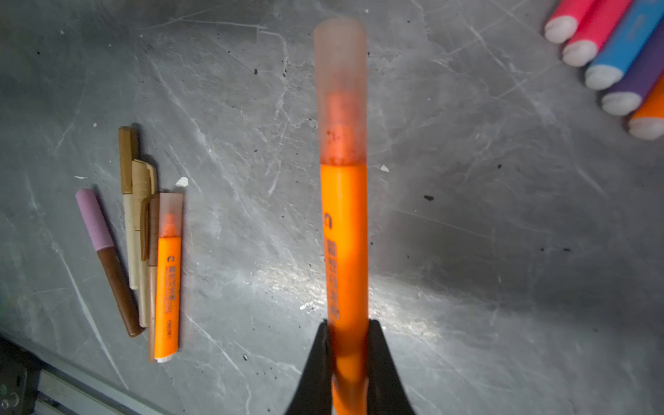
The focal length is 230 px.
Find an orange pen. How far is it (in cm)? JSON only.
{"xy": [167, 317], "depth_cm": 19.3}
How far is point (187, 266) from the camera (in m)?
0.203
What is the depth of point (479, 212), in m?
0.152
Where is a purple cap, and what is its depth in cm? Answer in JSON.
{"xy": [88, 205], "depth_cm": 21.6}
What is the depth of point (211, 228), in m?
0.197
